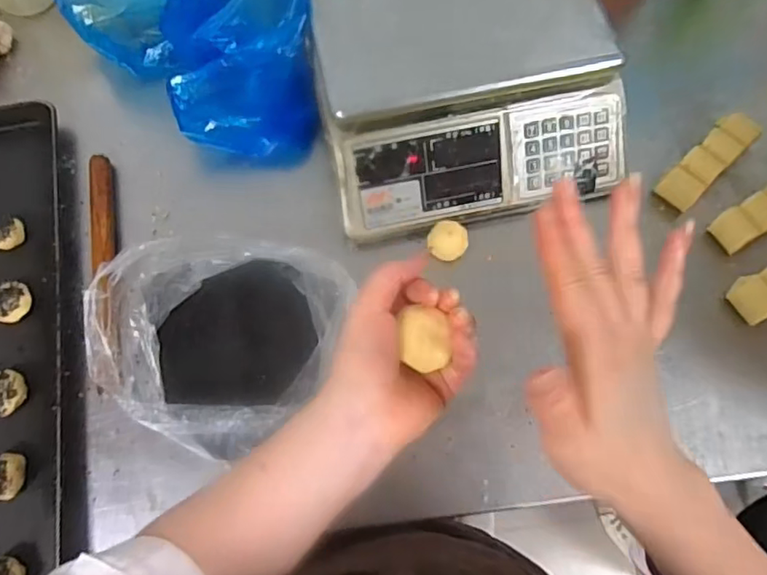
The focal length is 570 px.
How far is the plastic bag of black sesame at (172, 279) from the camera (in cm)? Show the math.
Edges: (84, 294), (355, 294)
True size ≈ 27.7 cm
Size in the image = 355 − 84 = 271 px
Depth = focal length × true size / size in the image = 570 × 27.7 / 271 = 58.3 cm
